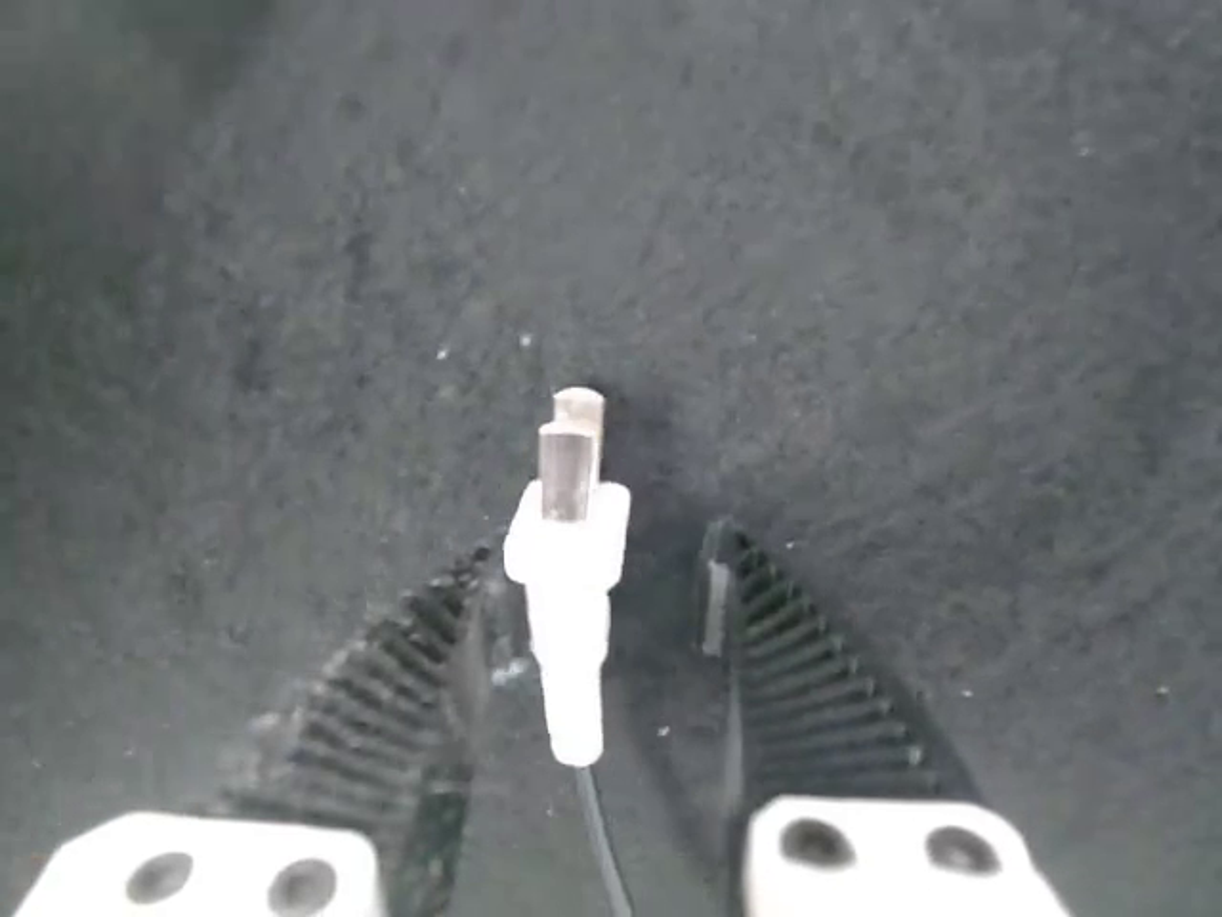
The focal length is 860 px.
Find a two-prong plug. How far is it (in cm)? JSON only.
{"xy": [568, 533], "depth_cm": 10.7}
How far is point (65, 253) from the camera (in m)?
0.109
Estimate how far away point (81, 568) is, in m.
0.126
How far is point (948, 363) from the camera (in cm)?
11.5
